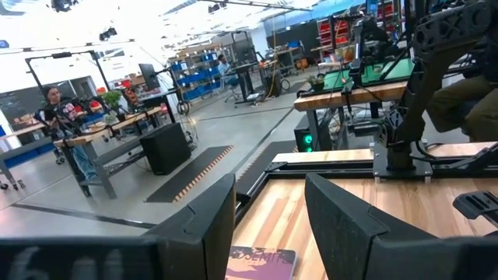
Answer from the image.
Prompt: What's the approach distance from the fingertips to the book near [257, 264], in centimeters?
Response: 27.9 cm

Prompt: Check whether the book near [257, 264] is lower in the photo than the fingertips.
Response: yes

